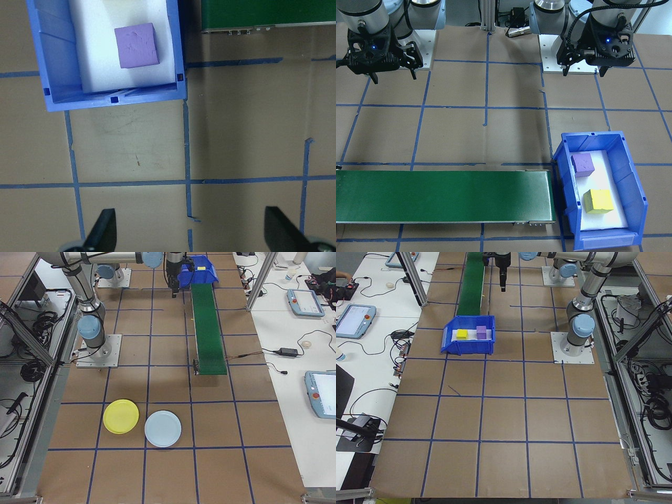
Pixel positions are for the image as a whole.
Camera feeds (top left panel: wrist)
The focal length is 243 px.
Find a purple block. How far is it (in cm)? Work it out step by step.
Position in the image: (136, 45)
Edge pixels: (118, 49), (155, 43)
Apparent size = √((155 − 118)² + (49 − 43)²) = 37 px
Actual size ≈ 5.8 cm
Depth = focal length × actual size ÷ apparent size = 243 × 5.8 ÷ 37 = 38.1 cm
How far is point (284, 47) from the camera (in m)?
0.44
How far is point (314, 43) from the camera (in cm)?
43.9
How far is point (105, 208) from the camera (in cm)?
53.9
